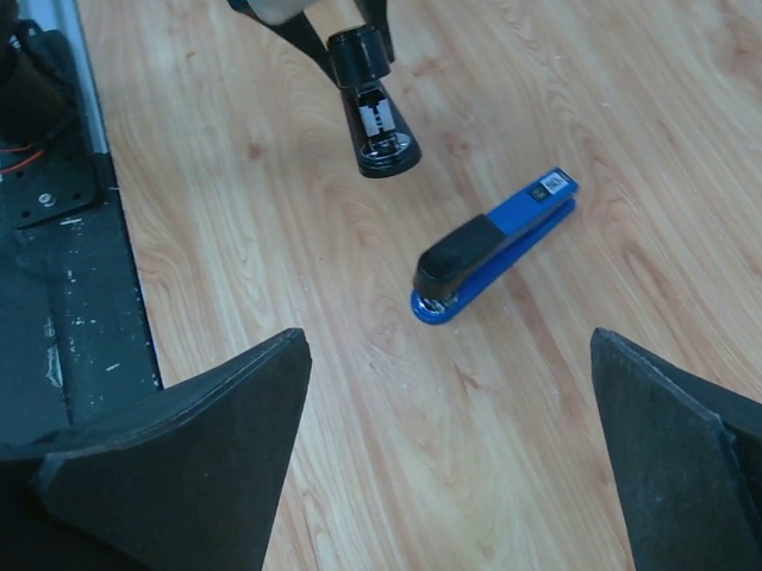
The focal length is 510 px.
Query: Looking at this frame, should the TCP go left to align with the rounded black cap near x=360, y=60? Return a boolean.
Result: True
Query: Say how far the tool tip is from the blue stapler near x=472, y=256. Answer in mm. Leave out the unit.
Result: 185
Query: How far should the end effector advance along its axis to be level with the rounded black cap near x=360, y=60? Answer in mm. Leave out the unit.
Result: 160
